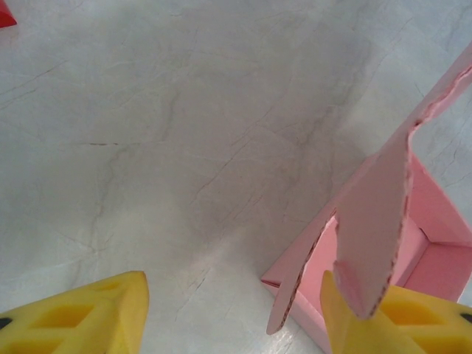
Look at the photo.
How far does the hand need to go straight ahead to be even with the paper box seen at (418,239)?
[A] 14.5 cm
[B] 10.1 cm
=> A
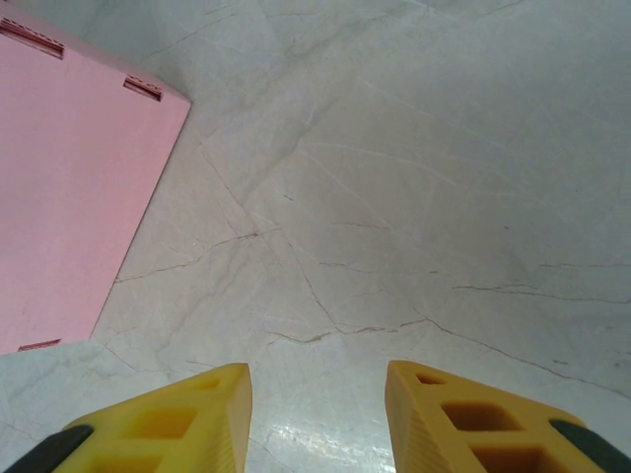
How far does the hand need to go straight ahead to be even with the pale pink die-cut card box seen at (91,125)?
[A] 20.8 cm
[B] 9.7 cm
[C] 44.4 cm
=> B
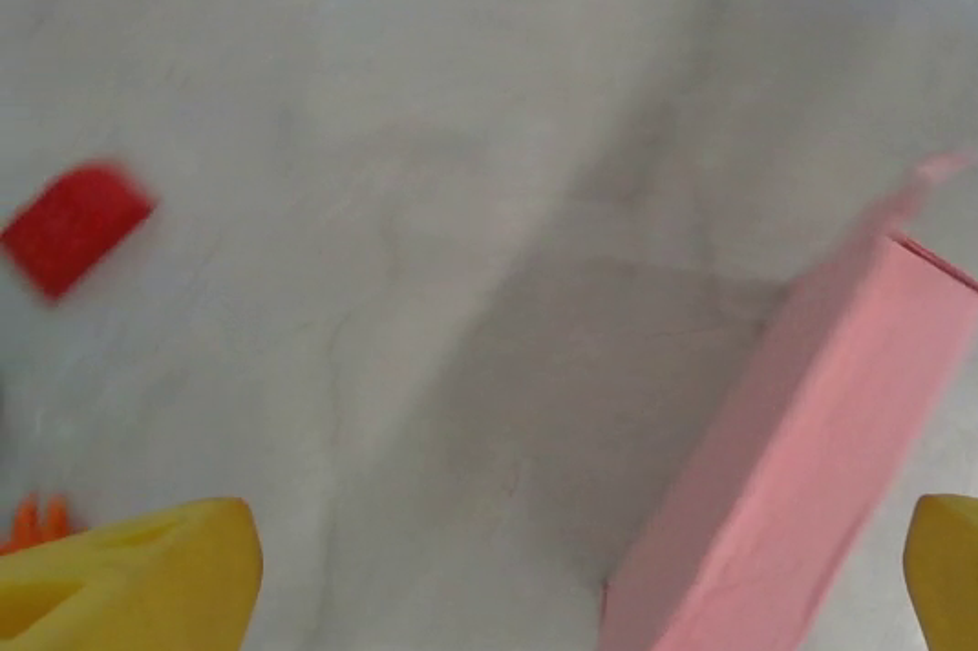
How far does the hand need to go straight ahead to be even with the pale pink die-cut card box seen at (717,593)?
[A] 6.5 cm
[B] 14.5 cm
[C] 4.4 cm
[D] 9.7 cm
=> A
